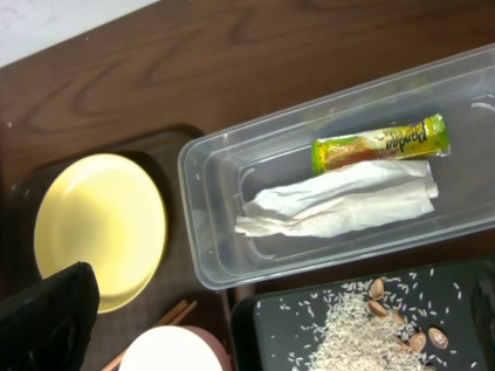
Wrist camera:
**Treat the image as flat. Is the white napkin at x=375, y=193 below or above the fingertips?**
Above.

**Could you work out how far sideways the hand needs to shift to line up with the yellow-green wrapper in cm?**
Right 10.8 cm.

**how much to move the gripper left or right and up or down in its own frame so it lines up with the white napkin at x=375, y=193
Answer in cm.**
Right 8.8 cm and down 10.7 cm.

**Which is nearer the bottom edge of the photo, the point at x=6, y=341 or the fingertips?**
The point at x=6, y=341.

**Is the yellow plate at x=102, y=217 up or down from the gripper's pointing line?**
Down.

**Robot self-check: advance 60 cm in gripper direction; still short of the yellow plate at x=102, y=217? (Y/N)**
N.

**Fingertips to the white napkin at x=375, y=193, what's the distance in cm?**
~27.8 cm.

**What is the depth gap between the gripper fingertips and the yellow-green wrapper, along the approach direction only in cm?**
~26.9 cm.

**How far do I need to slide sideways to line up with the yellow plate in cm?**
Left 22.4 cm.

